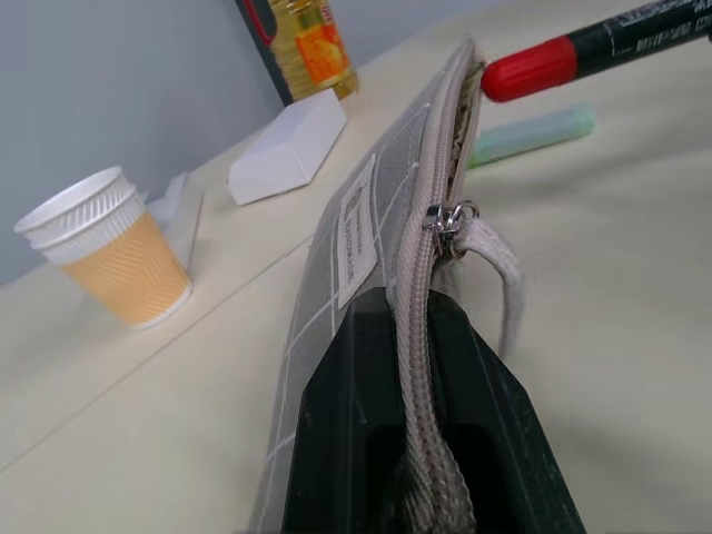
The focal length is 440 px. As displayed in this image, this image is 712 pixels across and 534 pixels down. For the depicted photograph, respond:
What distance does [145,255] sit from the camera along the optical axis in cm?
29.8

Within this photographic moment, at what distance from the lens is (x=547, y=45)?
170 millimetres

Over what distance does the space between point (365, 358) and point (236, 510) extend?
12.9 centimetres

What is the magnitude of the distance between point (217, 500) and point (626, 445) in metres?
0.144

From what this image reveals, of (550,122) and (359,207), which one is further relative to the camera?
(550,122)

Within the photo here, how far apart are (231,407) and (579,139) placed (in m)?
0.257

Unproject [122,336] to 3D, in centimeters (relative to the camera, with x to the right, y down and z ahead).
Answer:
(-16.7, 5.0, 31.7)

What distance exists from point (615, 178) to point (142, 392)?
285mm

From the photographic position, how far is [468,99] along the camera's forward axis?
0.143m

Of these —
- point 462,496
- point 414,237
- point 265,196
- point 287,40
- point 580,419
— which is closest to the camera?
point 462,496

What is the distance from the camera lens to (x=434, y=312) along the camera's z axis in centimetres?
7.6

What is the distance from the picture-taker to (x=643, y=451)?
0.125m

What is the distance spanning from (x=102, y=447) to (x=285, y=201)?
0.241 metres

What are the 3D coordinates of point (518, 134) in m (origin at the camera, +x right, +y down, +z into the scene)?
(0.110, -0.090, 0.296)

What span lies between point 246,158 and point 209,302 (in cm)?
16.0

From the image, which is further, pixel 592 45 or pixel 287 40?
pixel 287 40

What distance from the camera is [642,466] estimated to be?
122mm

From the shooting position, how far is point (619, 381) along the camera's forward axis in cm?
14.5

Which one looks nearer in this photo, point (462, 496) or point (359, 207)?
point (462, 496)

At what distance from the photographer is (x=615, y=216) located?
0.209 metres

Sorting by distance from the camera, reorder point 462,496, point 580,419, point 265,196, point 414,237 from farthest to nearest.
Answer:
point 265,196, point 580,419, point 414,237, point 462,496

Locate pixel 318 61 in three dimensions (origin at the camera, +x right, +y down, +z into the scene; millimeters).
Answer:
(-50, -282, 604)

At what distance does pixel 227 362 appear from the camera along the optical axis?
243 mm
